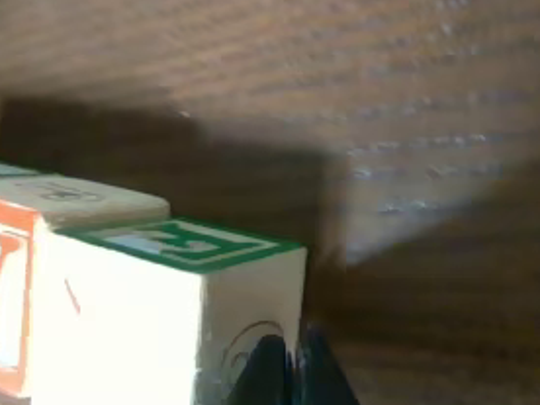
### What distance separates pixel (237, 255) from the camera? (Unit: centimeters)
9.2 centimetres.

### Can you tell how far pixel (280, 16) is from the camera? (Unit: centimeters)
10.5 centimetres.

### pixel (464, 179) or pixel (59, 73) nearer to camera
Pixel (464, 179).

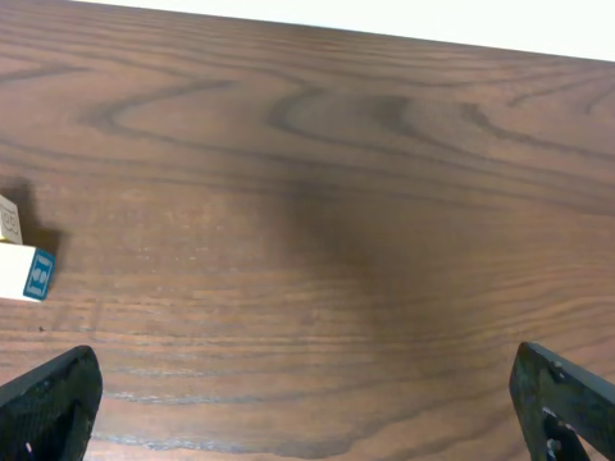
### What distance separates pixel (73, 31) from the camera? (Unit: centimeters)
32.2 centimetres.

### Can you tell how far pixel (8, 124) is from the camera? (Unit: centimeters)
29.3 centimetres.

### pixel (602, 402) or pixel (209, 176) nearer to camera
Pixel (602, 402).

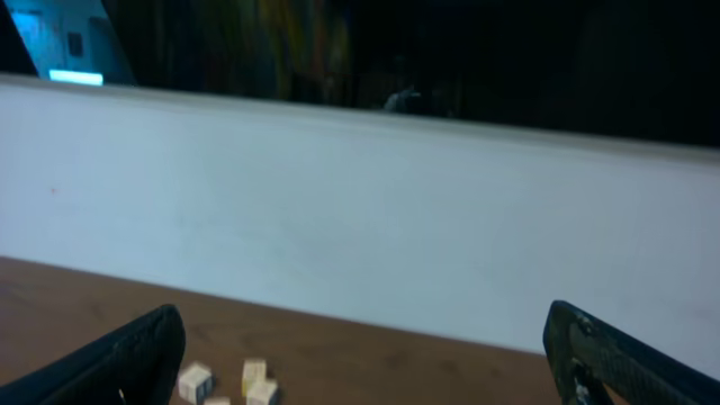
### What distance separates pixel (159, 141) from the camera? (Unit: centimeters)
64.6 centimetres.

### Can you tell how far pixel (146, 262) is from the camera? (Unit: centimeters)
72.0 centimetres.

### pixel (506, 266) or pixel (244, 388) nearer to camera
Pixel (244, 388).

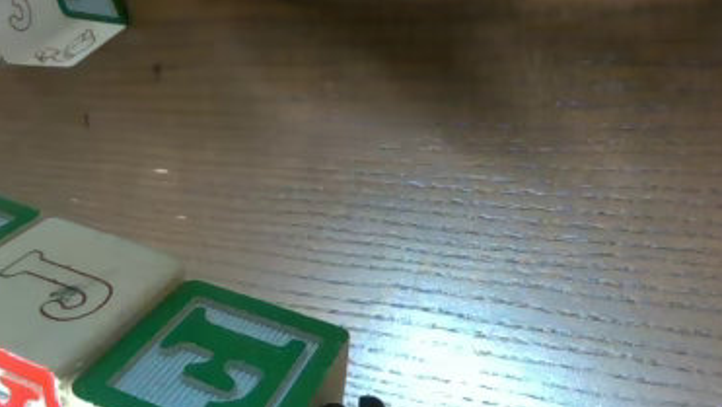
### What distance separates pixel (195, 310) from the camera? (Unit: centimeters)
9.8 centimetres.

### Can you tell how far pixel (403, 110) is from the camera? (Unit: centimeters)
18.4 centimetres.

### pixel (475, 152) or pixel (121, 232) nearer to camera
Pixel (475, 152).

